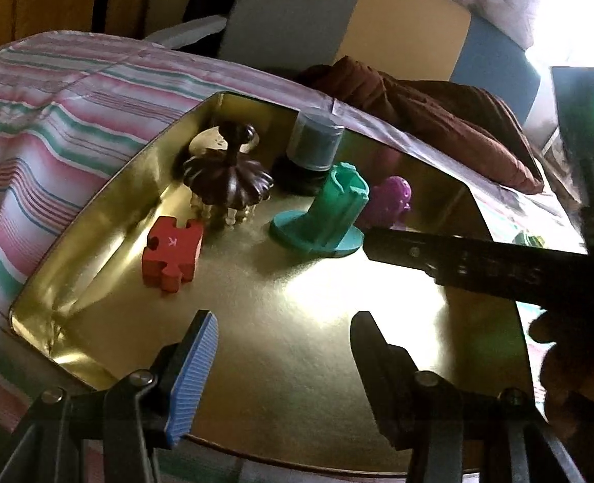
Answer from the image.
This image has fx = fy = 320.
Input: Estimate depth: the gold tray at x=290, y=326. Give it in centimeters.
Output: approximately 19.3 cm
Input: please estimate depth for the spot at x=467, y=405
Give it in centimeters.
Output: approximately 7.0 cm
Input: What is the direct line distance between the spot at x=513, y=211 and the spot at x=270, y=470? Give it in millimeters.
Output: approximately 560 mm
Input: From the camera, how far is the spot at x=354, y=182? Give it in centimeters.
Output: approximately 21.9 cm
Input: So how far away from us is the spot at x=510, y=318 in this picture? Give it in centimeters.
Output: approximately 18.9 cm
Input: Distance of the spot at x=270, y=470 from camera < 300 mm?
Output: yes
